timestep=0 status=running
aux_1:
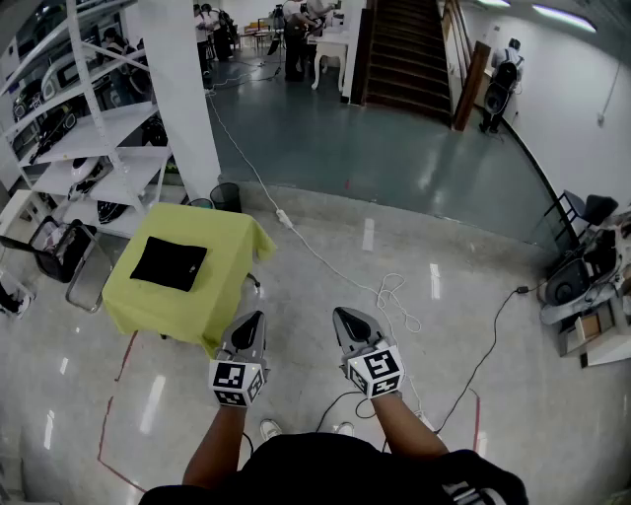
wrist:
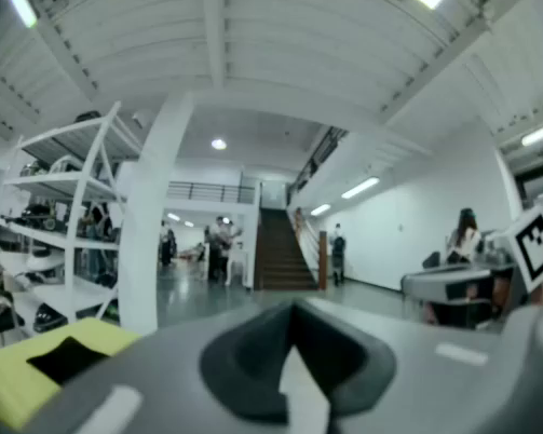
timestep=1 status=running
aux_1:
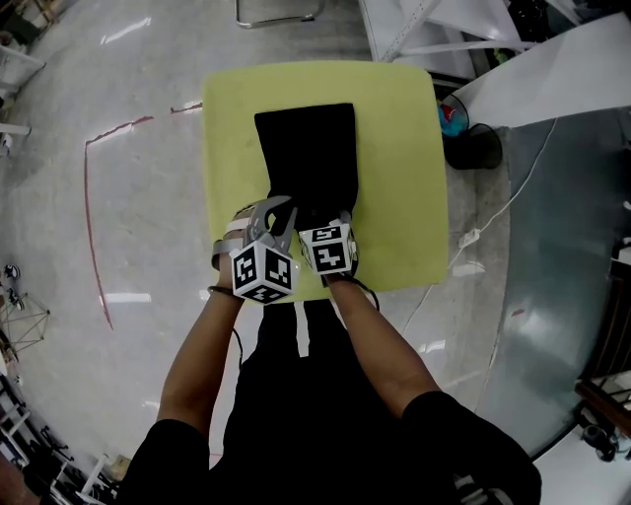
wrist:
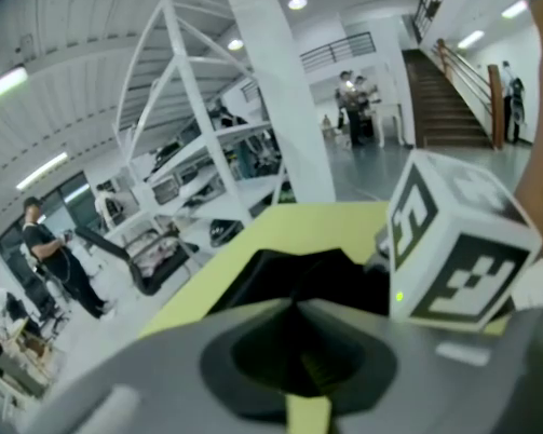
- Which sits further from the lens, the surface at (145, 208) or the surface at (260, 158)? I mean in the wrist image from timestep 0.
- The surface at (260, 158)
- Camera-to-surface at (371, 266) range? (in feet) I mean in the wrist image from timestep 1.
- 0.5 feet
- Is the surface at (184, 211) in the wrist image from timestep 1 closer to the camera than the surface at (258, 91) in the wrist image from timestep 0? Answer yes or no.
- Yes
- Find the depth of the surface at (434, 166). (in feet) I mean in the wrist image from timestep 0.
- 6.0 feet
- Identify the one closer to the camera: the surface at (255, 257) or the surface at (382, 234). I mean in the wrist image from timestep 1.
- The surface at (382, 234)
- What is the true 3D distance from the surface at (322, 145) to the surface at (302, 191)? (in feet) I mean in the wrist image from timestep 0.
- 5.0 feet
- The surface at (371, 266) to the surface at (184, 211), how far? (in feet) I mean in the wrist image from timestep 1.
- 4.4 feet
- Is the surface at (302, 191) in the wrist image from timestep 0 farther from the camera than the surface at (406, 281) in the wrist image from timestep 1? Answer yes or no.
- Yes
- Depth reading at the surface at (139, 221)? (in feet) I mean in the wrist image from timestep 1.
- 5.6 feet
